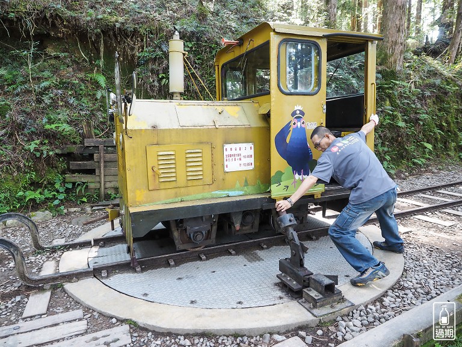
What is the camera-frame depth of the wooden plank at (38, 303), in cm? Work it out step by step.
Opposite edges: (22, 317), (51, 290)
Actual span across the line of sight: about 41.2 cm
Apparent span = sqrt((51 - 22)^2 + (317 - 290)^2) = 40 px
Focal length: about 320 px
Distance = focal length * actual span / apparent span = 320 * 41.2 / 40 = 329.6 cm
